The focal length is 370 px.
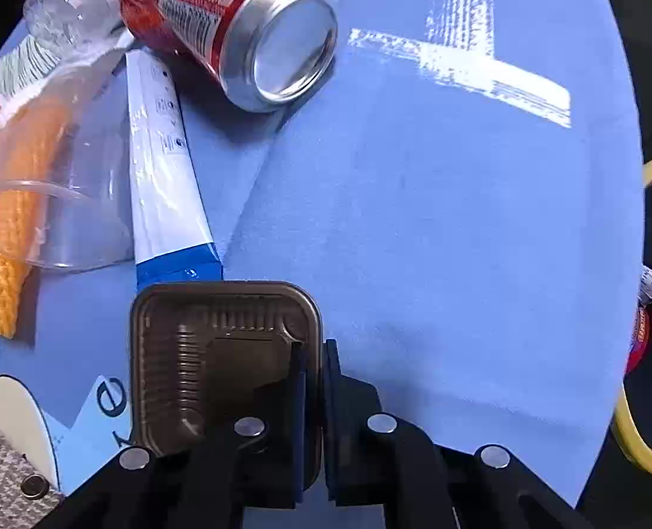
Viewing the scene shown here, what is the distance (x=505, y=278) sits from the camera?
0.431 ft

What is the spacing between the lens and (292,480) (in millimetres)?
65

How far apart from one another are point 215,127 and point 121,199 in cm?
5.9

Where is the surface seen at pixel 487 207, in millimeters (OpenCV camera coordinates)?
(66, -23, 138)

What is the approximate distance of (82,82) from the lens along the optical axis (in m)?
0.161

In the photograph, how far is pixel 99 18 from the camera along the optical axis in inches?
5.89

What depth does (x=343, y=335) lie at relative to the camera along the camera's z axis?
0.442 ft

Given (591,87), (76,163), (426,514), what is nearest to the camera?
(426,514)

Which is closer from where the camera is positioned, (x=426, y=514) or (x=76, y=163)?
(x=426, y=514)

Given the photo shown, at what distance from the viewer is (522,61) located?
0.492 feet

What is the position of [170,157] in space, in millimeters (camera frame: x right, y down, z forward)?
(-63, -44, 135)

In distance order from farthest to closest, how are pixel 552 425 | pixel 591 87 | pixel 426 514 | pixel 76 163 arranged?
1. pixel 76 163
2. pixel 591 87
3. pixel 552 425
4. pixel 426 514

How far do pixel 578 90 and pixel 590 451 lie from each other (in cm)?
17.5

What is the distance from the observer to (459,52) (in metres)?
0.155

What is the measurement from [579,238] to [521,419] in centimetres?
7.9

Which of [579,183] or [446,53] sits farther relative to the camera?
[446,53]

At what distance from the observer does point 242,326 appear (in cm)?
12.5

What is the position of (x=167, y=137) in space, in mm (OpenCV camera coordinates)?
(-65, -53, 136)

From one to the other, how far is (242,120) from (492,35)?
14.3cm

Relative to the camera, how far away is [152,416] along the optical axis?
111 mm

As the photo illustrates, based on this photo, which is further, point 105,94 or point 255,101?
point 105,94

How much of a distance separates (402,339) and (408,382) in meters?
0.017

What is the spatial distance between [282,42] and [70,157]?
0.143 m
